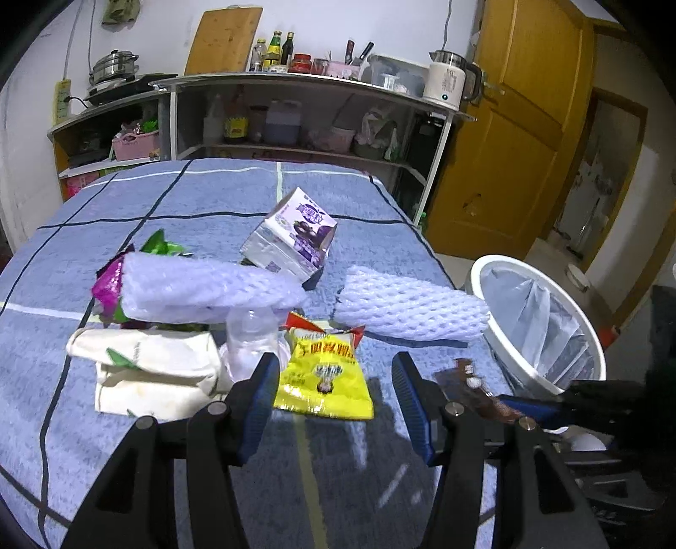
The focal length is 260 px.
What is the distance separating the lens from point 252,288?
13.3cm

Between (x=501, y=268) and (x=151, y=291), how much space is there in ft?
1.30

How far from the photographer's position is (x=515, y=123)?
79.7 cm

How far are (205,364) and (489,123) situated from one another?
129.1 cm

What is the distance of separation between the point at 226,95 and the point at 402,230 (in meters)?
1.08

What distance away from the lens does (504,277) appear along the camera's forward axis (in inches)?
12.80

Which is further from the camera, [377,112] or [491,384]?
[377,112]

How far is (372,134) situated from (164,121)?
0.86 m

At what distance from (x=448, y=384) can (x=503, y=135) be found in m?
1.26

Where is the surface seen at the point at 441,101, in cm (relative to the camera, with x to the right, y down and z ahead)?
(37.5, -66.3, 67.8)

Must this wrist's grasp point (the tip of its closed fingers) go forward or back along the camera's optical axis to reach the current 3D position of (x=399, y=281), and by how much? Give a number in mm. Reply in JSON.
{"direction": "forward", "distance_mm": 42}

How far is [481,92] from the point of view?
0.72m

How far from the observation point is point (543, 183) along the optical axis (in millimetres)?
997

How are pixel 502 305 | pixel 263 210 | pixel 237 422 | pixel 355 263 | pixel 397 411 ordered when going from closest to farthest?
pixel 237 422 < pixel 397 411 < pixel 355 263 < pixel 263 210 < pixel 502 305

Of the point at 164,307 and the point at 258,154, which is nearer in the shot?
the point at 164,307

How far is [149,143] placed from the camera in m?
0.66

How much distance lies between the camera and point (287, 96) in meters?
0.94

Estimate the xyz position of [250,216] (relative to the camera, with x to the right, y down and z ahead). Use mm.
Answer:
(-93, -82, 269)

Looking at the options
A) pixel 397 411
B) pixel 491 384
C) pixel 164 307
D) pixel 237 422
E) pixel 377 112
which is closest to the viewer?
pixel 237 422

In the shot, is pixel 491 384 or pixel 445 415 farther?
pixel 491 384

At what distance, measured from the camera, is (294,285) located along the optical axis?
0.16 m

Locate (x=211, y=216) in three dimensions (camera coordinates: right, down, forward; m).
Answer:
(-0.137, -0.083, 0.260)

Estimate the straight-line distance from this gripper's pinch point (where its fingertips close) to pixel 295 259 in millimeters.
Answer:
74

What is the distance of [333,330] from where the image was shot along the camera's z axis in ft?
0.57

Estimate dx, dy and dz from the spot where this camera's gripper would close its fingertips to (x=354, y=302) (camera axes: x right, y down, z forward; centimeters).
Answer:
(1.3, -2.7, 3.2)

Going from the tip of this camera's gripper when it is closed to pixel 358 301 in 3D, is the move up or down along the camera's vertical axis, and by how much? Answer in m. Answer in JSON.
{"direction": "up", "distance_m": 0.028}

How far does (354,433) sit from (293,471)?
3.8 centimetres
